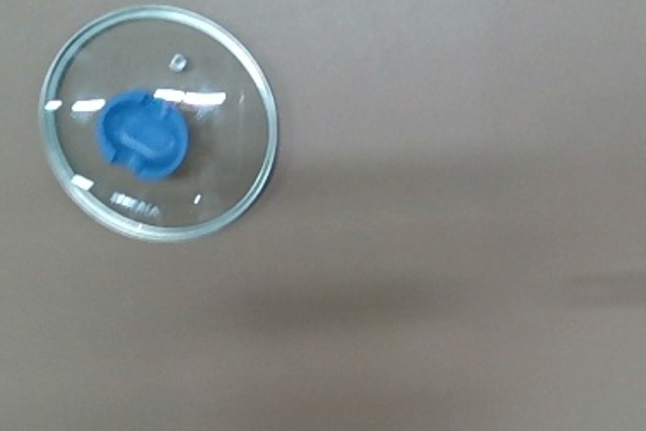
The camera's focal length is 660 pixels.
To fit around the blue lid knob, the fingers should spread 6cm.
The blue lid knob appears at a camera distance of 46cm.
